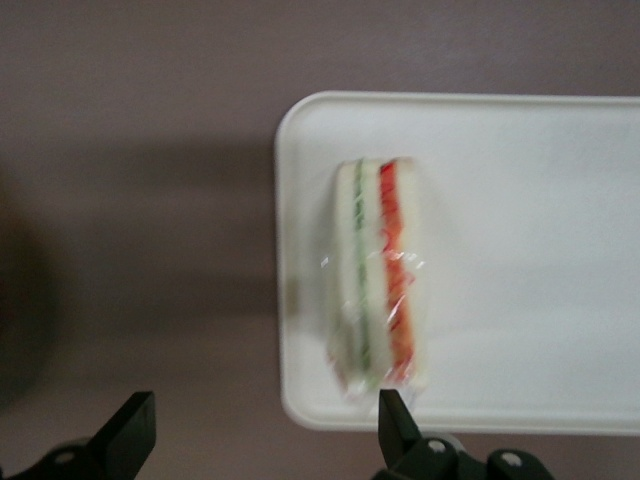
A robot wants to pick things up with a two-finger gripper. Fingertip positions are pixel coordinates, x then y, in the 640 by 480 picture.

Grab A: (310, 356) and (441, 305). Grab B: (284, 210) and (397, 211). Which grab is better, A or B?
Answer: A

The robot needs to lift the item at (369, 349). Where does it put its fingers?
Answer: [[315, 271], [431, 274]]

